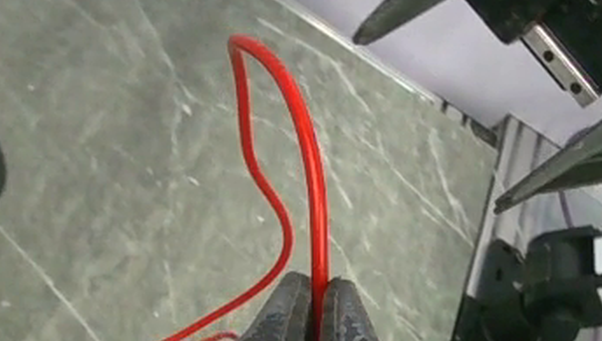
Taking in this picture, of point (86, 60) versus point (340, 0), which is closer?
point (86, 60)

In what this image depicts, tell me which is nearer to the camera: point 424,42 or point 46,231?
point 46,231

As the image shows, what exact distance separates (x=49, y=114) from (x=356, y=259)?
295 millimetres

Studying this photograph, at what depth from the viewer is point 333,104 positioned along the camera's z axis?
0.792 m

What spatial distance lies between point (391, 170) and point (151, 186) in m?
0.257

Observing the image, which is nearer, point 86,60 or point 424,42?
point 86,60

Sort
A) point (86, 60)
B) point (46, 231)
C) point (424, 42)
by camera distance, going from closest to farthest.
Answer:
point (46, 231), point (86, 60), point (424, 42)

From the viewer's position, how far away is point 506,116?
91.2 cm

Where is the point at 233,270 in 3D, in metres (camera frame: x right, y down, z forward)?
(-0.055, 0.084, 0.640)

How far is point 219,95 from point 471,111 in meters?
0.346

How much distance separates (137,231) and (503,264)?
14.69 inches

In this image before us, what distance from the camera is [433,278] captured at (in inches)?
28.74

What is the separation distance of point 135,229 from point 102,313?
0.077 meters

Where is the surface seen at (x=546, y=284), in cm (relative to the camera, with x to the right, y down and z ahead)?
(20.8, 9.6, 62.2)

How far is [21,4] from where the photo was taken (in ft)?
2.250

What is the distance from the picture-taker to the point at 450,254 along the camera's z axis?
756mm

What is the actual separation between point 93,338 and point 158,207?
0.126 m

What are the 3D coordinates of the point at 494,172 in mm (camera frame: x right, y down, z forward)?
(222, 2, 853)

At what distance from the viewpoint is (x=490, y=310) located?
2.329ft

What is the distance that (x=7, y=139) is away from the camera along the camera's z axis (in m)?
0.614

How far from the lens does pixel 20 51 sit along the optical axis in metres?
0.661

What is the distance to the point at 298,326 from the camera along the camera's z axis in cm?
11.1

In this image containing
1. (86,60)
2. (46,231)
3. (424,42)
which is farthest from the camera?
(424,42)
